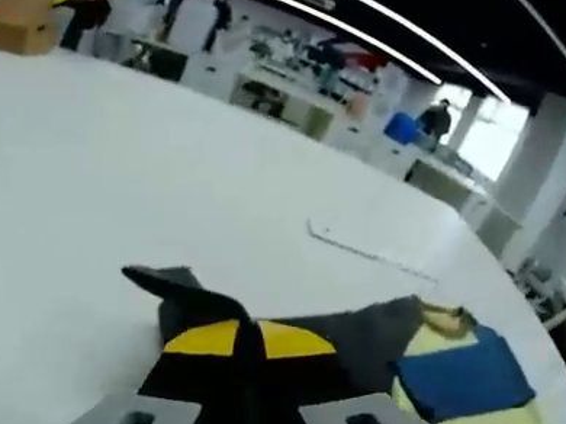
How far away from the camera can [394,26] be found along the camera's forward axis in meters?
5.11

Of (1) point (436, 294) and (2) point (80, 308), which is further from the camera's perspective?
(1) point (436, 294)

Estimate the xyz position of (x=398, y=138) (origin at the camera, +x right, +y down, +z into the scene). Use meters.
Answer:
(1.012, -0.614, 2.492)

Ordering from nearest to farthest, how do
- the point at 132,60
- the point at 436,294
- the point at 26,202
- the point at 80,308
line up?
1. the point at 80,308
2. the point at 26,202
3. the point at 436,294
4. the point at 132,60

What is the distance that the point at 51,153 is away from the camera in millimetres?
320

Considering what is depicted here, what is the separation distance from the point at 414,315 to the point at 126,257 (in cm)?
35.6

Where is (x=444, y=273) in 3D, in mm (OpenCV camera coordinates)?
(327, 127, 552)

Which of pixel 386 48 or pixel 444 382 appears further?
pixel 386 48

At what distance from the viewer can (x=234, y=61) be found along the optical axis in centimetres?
210.1

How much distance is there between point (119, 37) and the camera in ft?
6.43

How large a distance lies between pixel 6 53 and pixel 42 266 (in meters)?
0.89

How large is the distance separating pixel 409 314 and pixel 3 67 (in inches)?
39.59

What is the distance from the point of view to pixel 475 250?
31.47 inches

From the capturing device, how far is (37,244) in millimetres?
209

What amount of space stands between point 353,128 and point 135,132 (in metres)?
2.04

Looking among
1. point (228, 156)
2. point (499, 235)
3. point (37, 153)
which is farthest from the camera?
point (499, 235)

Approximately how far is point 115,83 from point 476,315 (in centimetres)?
98.7

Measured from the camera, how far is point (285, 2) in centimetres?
527.2

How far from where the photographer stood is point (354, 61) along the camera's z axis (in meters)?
5.70

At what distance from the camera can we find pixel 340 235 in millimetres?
487

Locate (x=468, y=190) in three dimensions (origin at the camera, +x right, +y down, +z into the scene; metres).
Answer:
(1.831, -0.172, 2.638)

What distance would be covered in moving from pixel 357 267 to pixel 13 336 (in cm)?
41.2

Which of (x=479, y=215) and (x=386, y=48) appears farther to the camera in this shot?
(x=386, y=48)
